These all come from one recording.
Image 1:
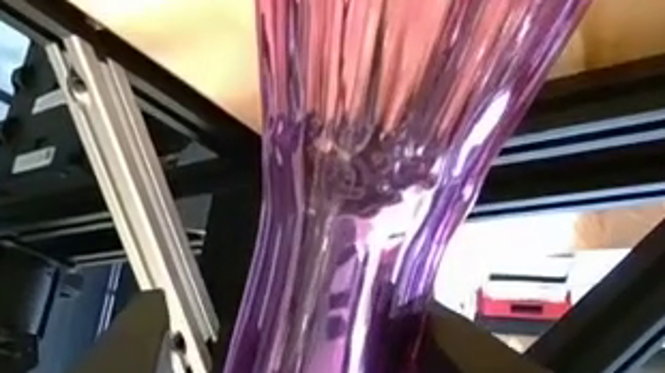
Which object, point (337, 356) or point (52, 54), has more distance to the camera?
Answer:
point (52, 54)
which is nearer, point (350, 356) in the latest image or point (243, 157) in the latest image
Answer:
point (350, 356) in the latest image
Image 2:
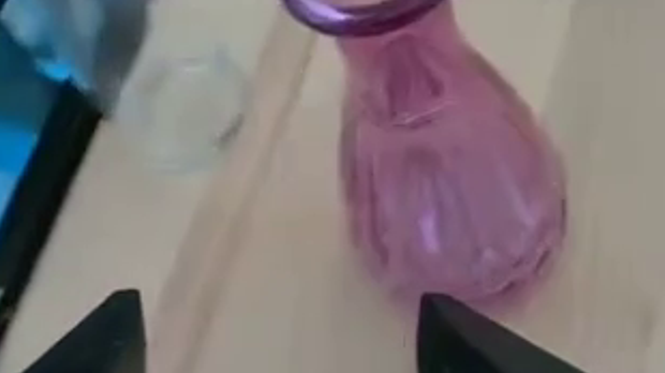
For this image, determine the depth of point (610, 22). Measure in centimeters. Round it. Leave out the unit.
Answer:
27
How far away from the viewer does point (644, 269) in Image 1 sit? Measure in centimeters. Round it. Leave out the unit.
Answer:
23
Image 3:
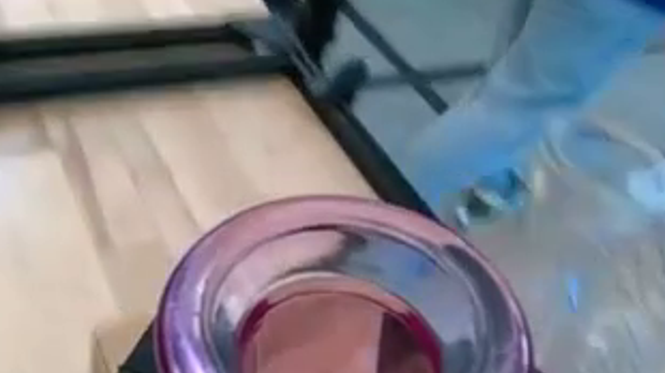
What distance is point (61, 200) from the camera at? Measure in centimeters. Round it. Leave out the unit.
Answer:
49
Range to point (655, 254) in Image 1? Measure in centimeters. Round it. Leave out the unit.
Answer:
23
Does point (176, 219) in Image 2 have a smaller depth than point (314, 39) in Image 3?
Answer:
yep
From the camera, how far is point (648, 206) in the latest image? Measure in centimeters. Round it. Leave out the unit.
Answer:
19
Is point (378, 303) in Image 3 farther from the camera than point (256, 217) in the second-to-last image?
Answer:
nope
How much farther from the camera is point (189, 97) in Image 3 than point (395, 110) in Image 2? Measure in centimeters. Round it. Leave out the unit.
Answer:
45
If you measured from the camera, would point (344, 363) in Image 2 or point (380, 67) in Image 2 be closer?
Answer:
point (380, 67) in Image 2
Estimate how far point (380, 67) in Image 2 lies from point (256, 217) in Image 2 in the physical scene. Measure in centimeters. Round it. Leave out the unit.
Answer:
14
